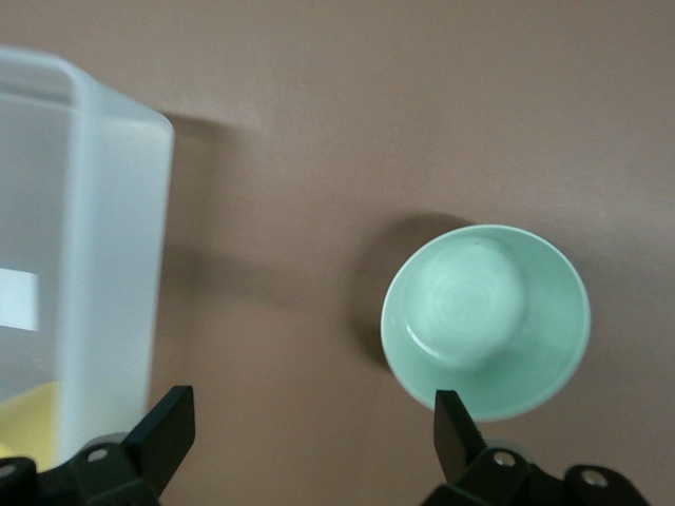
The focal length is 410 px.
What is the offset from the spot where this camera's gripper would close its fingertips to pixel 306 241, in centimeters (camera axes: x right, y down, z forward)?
(-1.3, -7.3, 11.6)

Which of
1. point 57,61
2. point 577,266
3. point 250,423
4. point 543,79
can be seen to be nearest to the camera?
point 57,61

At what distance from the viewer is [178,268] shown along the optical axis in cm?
29.1

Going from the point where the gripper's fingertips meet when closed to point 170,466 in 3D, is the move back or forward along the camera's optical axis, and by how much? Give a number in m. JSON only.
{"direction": "back", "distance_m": 0.034}

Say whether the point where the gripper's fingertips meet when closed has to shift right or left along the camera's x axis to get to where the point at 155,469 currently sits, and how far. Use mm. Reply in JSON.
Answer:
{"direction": "left", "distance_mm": 45}

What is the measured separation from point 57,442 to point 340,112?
0.248 metres

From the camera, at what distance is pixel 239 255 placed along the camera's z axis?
0.286 metres

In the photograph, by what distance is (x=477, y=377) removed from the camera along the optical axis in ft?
0.916

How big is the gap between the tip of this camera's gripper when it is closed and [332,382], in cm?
13.7

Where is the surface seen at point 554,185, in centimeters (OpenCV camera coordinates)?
(13.8, -4.7, 26.2)

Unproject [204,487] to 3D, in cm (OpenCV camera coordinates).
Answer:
(-10.9, 18.4, 32.4)

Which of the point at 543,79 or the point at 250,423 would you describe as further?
the point at 250,423

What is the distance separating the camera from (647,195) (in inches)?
10.20

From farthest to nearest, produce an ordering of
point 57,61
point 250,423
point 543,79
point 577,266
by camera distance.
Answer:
1. point 250,423
2. point 577,266
3. point 543,79
4. point 57,61

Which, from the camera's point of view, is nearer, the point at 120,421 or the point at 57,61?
the point at 57,61

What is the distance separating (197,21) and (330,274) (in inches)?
7.27

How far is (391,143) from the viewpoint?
0.264 metres

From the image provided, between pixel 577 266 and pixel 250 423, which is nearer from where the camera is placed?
pixel 577 266

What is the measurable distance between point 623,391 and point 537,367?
80 millimetres

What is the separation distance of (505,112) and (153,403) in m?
0.327

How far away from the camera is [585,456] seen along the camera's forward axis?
296 mm

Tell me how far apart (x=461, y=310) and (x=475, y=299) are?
0.46 inches

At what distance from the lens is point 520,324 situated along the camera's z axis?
276mm

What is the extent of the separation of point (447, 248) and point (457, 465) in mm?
168

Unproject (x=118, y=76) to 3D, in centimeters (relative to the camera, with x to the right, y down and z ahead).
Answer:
(-14.7, -12.0, 26.9)

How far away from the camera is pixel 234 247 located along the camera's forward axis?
0.285m

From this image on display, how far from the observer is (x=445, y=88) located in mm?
256
